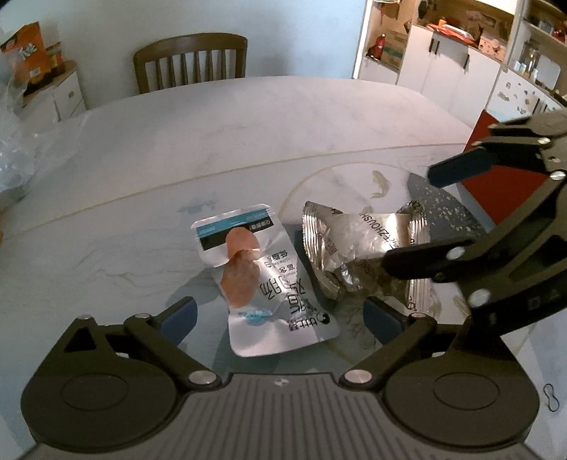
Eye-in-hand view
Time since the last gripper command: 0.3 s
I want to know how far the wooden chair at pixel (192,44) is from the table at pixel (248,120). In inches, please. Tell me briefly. approx 29.2 inches
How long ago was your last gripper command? 0.3 seconds ago
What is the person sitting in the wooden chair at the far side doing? Nobody is sitting in the wooden chair; it is empty.
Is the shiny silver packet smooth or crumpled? It is crumpled.
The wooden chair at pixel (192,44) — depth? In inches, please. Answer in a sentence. It's 29.0 inches away.
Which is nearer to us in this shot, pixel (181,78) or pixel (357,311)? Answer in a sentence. The nearer one is pixel (357,311).
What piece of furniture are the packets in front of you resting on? Table
